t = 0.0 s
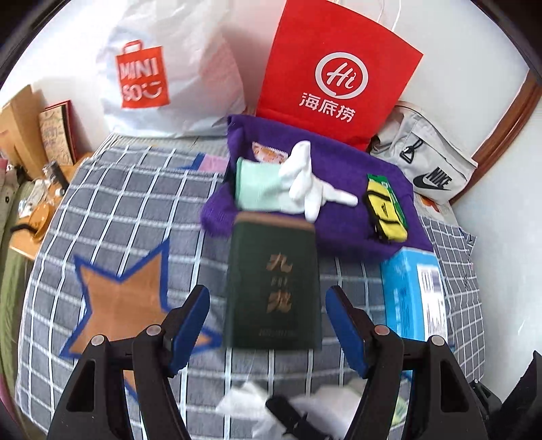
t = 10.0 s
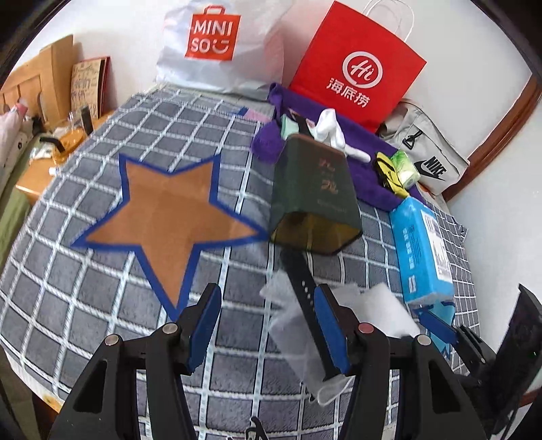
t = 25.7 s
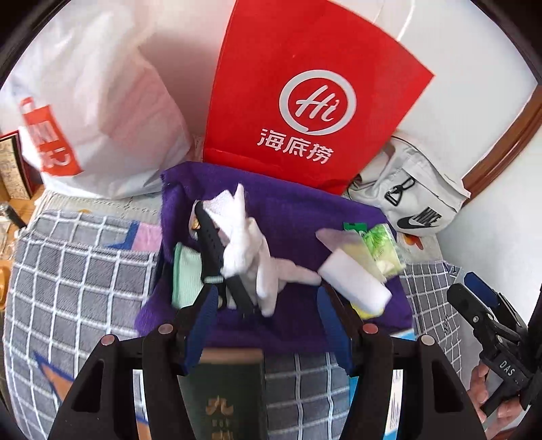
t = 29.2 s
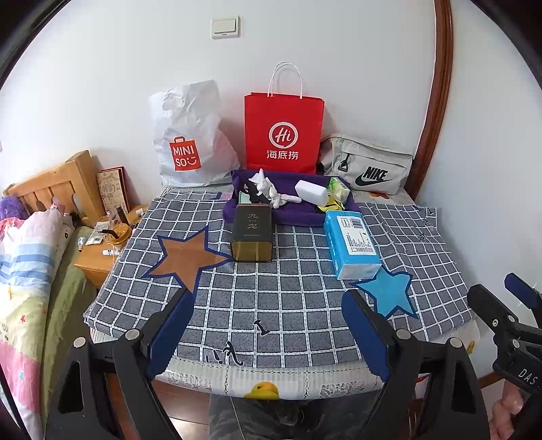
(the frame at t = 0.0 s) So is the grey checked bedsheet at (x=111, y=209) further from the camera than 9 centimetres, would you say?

yes

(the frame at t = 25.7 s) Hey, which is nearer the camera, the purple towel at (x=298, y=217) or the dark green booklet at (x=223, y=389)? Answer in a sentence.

Of the purple towel at (x=298, y=217) and the dark green booklet at (x=223, y=389), the one in front from the camera's view is the dark green booklet.

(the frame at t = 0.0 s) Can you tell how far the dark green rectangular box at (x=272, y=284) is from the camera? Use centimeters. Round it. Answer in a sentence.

The dark green rectangular box at (x=272, y=284) lies at roughly 16 centimetres from the camera.

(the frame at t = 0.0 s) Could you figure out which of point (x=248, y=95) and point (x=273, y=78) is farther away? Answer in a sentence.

When point (x=248, y=95) and point (x=273, y=78) are compared by camera distance, the farther is point (x=248, y=95).

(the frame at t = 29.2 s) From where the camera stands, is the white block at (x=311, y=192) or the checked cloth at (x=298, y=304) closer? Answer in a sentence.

Checking the white block at (x=311, y=192) against the checked cloth at (x=298, y=304), the one with less depth is the checked cloth.

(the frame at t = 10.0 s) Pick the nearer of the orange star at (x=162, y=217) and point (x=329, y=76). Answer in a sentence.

Looking at the orange star at (x=162, y=217) and point (x=329, y=76), the camera sits closer to the orange star at (x=162, y=217).

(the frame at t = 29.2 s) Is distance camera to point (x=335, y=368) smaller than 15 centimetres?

no

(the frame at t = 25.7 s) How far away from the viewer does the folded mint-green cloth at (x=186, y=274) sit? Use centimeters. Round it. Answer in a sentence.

In camera coordinates, the folded mint-green cloth at (x=186, y=274) has a depth of 19 centimetres.

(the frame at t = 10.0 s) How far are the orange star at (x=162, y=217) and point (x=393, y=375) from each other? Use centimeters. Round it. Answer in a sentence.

distance from the orange star at (x=162, y=217) to point (x=393, y=375) is roughly 32 centimetres

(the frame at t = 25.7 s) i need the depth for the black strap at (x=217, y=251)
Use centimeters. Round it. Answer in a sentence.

In camera coordinates, the black strap at (x=217, y=251) has a depth of 21 centimetres.

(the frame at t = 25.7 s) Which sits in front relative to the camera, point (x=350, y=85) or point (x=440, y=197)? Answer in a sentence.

Of point (x=350, y=85) and point (x=440, y=197), the camera is closer to point (x=350, y=85).

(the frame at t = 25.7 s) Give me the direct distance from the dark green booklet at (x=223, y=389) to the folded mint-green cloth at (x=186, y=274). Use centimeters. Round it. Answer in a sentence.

The straight-line distance between the dark green booklet at (x=223, y=389) and the folded mint-green cloth at (x=186, y=274) is 11 centimetres.

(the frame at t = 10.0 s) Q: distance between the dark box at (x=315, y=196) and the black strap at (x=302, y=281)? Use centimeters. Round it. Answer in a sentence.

The black strap at (x=302, y=281) lies at a distance from the dark box at (x=315, y=196) of about 8 centimetres.

